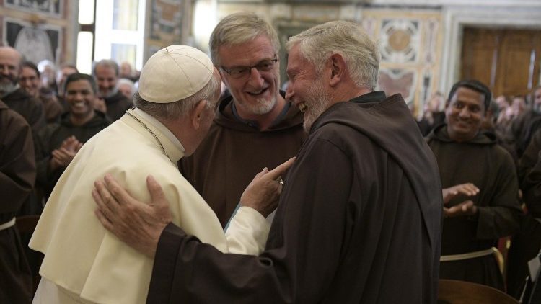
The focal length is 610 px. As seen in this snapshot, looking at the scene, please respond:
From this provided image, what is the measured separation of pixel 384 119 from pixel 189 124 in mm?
633

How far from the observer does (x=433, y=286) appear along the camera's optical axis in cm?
200

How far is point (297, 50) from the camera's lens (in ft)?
6.42

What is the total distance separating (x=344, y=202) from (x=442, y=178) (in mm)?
2421

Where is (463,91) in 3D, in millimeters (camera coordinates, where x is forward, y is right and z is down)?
(3889, 1233, -385)

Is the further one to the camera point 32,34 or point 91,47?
point 91,47

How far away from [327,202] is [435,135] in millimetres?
2636

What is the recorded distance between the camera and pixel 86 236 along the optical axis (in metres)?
1.83

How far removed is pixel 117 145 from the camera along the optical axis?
1908 mm

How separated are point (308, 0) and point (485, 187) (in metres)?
12.1

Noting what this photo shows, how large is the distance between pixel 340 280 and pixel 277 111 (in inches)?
49.4

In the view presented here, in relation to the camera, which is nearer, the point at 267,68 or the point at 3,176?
the point at 267,68

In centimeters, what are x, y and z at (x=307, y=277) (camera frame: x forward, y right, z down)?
(167, 10, 34)

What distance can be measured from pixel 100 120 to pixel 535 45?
505 inches

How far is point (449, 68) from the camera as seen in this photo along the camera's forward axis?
14922mm

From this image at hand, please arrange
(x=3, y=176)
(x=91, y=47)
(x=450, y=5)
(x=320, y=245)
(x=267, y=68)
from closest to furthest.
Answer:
(x=320, y=245) < (x=267, y=68) < (x=3, y=176) < (x=91, y=47) < (x=450, y=5)

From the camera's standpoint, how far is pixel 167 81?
6.38 feet

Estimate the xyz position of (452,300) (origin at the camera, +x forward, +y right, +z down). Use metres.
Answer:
(2.83, 0.85, 0.69)

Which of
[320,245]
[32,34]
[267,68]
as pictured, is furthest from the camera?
[32,34]

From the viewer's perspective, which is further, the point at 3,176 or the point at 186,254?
the point at 3,176

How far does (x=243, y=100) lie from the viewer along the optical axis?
2785 mm

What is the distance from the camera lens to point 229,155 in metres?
2.81

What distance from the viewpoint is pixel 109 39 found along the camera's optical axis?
1098 centimetres
